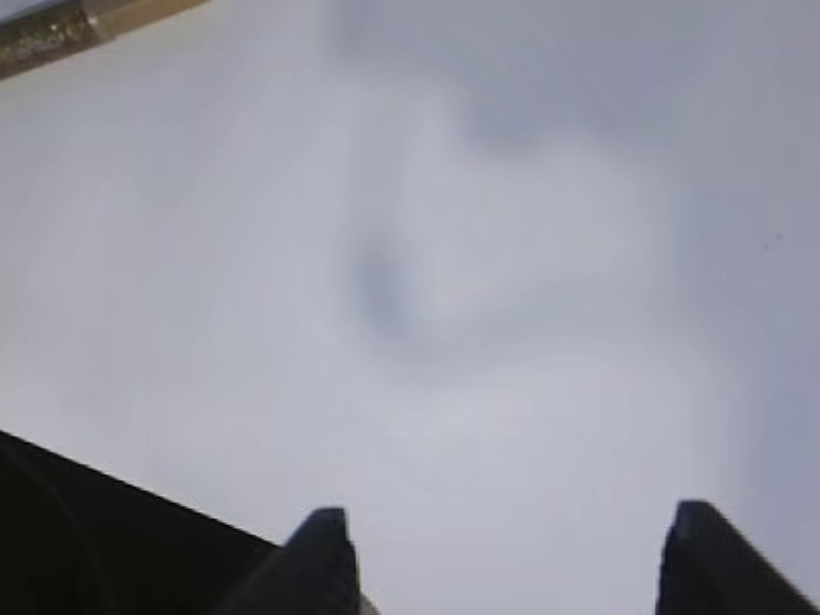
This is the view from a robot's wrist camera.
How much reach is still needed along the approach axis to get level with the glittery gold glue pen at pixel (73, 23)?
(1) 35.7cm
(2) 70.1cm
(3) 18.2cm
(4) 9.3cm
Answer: (3)
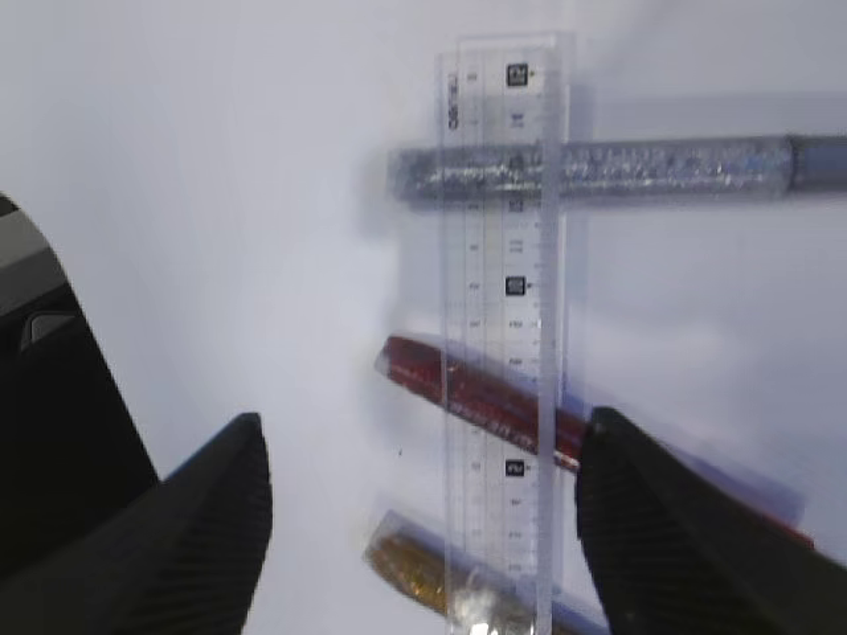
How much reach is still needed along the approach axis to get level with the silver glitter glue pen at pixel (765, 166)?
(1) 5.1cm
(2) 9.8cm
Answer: (1)
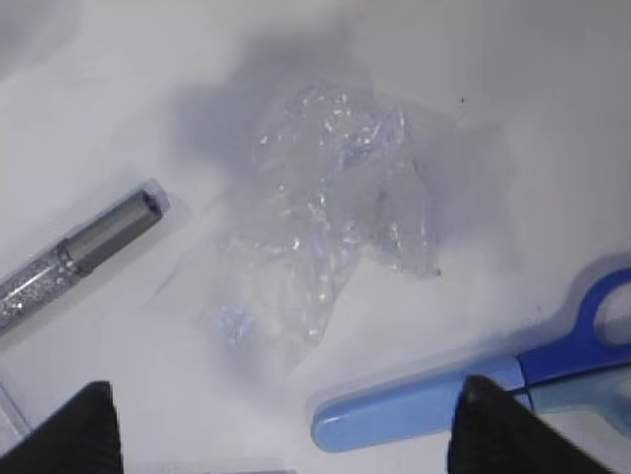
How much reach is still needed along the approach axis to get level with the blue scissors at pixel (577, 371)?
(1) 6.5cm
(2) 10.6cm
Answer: (1)
